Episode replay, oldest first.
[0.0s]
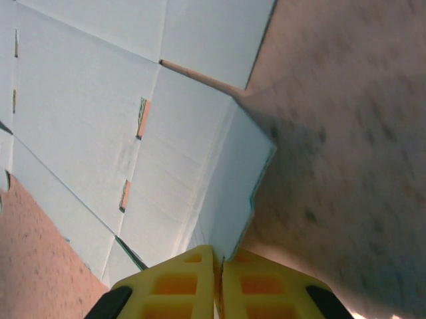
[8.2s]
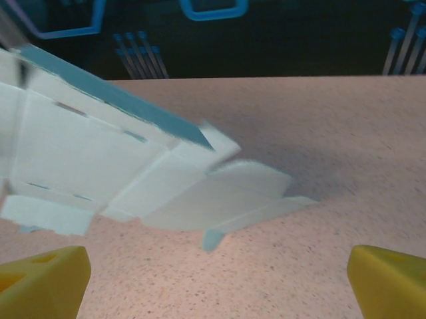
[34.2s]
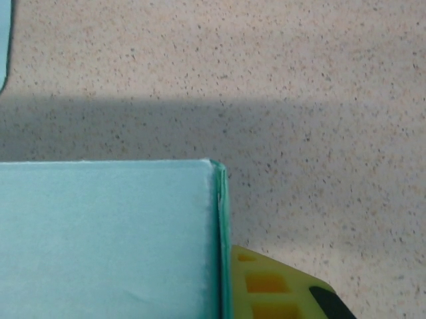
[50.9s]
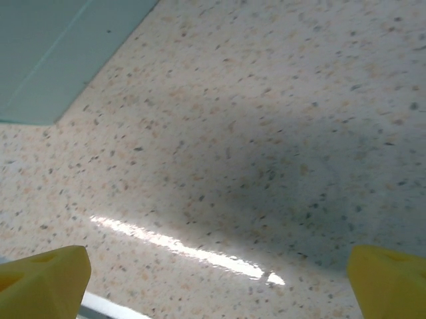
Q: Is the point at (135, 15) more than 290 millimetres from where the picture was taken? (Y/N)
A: N.
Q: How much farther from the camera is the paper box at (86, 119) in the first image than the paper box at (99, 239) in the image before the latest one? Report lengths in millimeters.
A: 94
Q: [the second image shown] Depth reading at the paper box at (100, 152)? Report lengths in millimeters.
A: 214
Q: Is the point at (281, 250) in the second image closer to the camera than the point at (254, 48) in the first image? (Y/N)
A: N.
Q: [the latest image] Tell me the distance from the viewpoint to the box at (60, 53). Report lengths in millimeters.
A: 129
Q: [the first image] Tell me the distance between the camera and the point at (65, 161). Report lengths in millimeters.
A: 174
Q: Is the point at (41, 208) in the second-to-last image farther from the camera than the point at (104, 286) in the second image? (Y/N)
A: N.
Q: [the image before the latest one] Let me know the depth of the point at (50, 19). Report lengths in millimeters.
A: 312
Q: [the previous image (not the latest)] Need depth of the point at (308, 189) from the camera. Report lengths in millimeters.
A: 217
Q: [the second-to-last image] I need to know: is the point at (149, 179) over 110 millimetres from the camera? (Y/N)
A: N.
